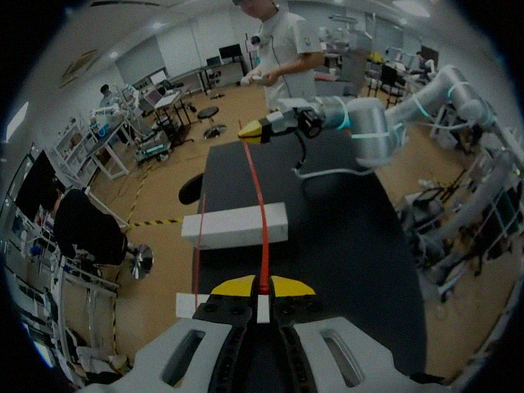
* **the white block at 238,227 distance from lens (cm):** 41.0
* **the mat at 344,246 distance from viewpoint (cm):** 45.5
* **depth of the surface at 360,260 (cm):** 42.2
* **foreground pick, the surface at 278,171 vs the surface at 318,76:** surface at 278,171
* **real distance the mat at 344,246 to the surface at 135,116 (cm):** 298.5
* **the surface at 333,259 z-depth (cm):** 43.9
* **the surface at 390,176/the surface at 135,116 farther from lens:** surface at 135,116
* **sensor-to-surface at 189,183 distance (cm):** 85.3
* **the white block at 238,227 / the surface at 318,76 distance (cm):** 173.7
